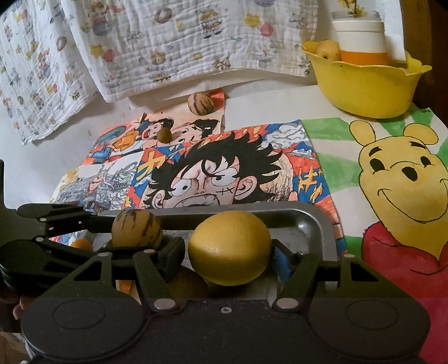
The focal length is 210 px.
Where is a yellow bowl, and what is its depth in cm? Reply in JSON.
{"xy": [367, 91], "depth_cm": 20.4}
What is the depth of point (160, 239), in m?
0.194
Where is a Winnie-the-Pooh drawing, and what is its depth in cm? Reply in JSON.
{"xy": [403, 180], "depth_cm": 17.3}
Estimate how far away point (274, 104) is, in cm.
34.8
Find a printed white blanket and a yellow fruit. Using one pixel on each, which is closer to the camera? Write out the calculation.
Printed white blanket: at (167, 44), depth ≈ 31.2 cm
Yellow fruit: at (229, 248), depth ≈ 11.3 cm
Compare the depths: 11.3 < 31.2
Answer: yellow fruit
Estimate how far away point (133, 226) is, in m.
0.175
